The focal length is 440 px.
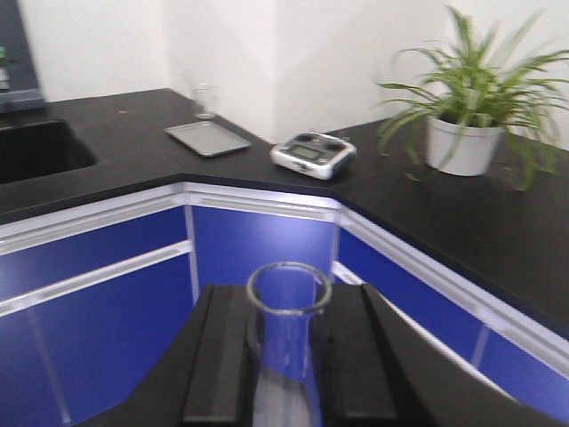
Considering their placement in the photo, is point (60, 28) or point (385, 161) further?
point (60, 28)

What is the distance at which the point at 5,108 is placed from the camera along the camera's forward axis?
1333mm

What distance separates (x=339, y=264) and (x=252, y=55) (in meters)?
0.594

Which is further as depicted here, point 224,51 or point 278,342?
point 224,51

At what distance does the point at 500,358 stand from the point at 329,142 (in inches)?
22.70

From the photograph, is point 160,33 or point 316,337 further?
point 160,33

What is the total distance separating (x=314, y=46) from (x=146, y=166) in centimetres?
53.2

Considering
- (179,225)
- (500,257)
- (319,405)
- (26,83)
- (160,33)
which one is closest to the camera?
(319,405)

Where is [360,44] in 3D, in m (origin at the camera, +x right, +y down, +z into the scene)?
(0.217, -0.440, 1.256)

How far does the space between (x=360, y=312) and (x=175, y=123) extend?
130.3 centimetres

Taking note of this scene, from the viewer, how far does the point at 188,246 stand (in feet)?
3.804

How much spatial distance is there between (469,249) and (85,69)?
1.342 metres

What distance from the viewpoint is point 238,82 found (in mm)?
1269

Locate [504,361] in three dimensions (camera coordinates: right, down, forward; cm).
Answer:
(37.9, 28.0, 76.3)

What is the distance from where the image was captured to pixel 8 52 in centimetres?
132.3

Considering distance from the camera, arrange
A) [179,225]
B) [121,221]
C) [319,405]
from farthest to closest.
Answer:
[179,225], [121,221], [319,405]

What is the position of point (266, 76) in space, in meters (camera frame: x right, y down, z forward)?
(-0.047, -0.322, 1.147)

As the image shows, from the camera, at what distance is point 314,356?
0.317 ft

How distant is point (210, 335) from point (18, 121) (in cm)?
144.1

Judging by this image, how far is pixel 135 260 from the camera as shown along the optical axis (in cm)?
108.0

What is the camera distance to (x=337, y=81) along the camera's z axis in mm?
1253

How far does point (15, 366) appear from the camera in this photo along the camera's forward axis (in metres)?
1.003

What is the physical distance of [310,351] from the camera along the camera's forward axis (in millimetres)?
99
